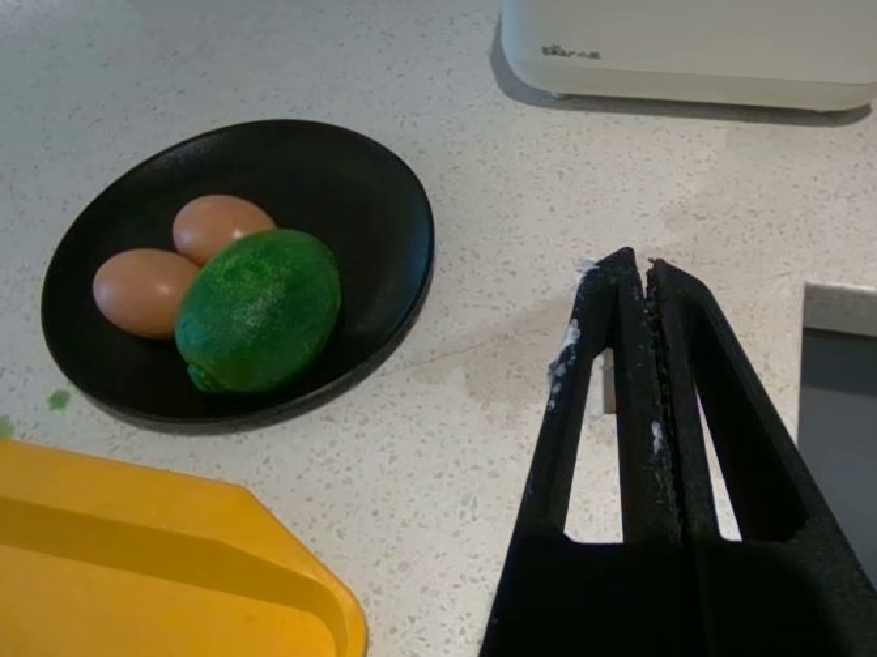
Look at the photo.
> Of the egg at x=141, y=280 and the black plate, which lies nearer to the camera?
The egg.
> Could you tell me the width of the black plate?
8.1 in.
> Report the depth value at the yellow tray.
14.1 in.
